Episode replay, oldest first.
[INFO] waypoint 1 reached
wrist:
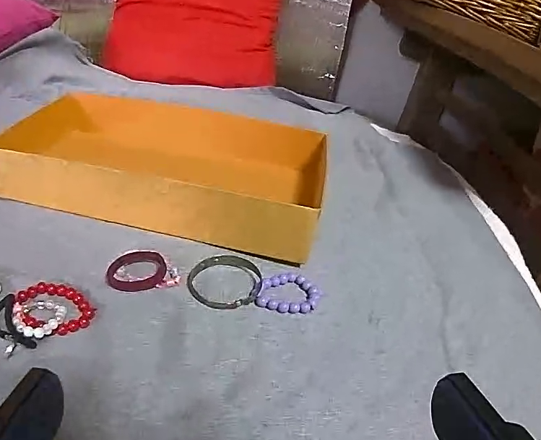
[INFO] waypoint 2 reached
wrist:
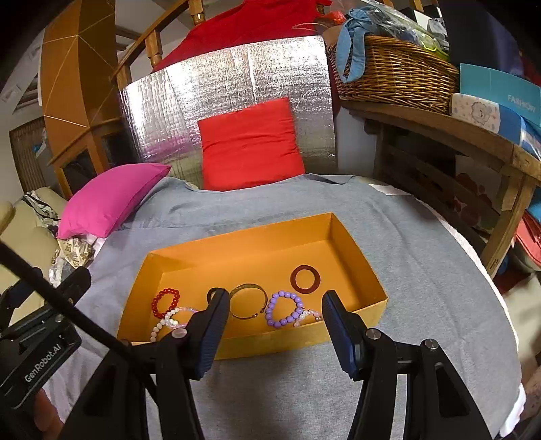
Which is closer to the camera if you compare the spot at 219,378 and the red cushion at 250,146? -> the spot at 219,378
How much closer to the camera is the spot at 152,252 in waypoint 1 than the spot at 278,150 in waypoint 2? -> 362 millimetres
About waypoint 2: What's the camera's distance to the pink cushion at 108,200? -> 451 millimetres
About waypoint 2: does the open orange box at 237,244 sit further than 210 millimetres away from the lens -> yes
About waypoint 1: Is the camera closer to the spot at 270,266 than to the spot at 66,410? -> no
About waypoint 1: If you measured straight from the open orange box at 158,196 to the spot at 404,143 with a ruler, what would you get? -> 495 millimetres
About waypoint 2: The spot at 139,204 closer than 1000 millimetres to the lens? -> yes
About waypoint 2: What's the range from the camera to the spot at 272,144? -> 752 millimetres
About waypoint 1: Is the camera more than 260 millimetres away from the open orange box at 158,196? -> yes
